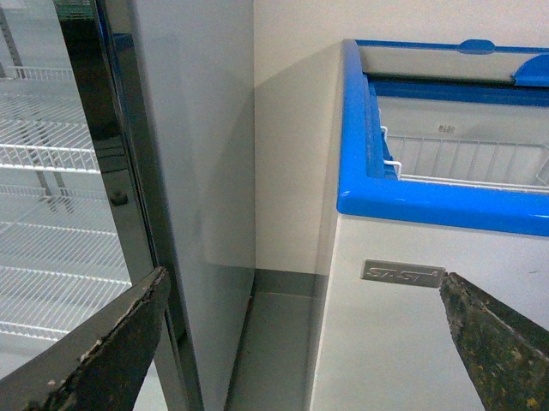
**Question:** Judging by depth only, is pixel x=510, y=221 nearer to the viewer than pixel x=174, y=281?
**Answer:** Yes.

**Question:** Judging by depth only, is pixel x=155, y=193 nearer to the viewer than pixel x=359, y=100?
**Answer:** Yes.

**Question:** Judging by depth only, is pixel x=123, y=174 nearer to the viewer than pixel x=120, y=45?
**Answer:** No.

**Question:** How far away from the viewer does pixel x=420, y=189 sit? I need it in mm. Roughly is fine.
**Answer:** Somewhere near 278 mm.

